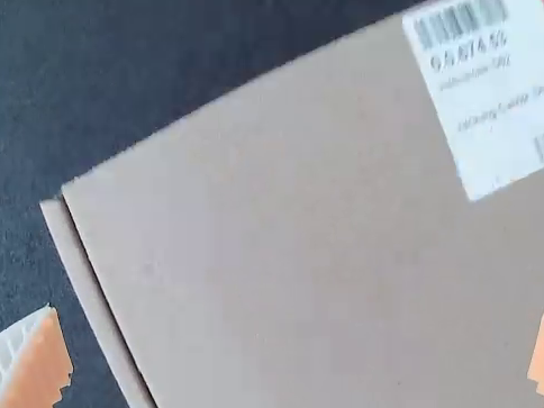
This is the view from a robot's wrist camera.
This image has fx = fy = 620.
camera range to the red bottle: Not found
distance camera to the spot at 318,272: 147 mm
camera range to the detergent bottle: Detergent bottle not found
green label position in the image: No green label visible
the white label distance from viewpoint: 142 mm
